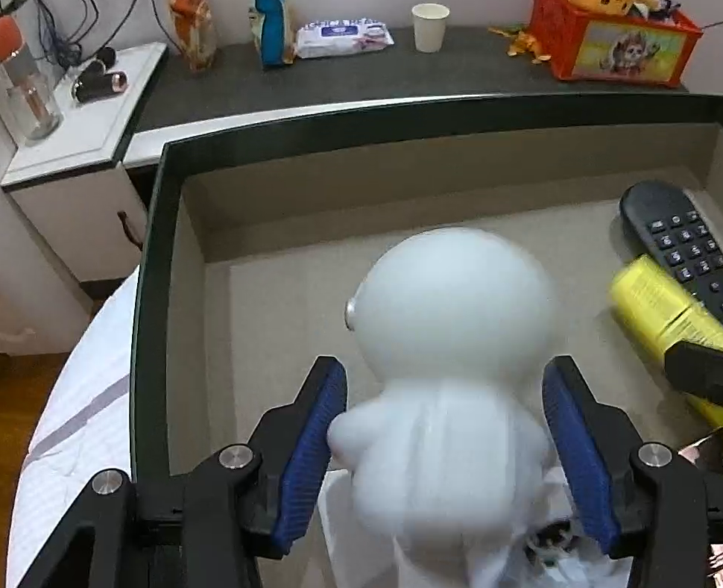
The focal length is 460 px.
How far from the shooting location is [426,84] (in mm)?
761

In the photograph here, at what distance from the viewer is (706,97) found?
171 mm

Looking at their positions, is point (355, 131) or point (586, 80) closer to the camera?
point (355, 131)

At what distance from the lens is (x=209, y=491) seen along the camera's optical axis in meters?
0.07

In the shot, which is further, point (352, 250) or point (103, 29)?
point (103, 29)

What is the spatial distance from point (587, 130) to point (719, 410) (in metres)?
0.14

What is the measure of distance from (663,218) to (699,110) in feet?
0.23

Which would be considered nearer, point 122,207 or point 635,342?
point 635,342

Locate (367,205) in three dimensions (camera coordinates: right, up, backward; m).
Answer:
(0.002, 0.038, -0.198)

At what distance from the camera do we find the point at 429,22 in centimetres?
76.2

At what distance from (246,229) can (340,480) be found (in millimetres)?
117

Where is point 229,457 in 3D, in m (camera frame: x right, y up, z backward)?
(-0.024, -0.029, -0.077)

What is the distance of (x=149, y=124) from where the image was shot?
753 mm

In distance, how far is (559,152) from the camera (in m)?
0.19

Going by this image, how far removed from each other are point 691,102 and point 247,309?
23.6 cm

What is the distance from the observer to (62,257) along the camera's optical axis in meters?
0.89

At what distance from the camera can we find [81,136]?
701 mm
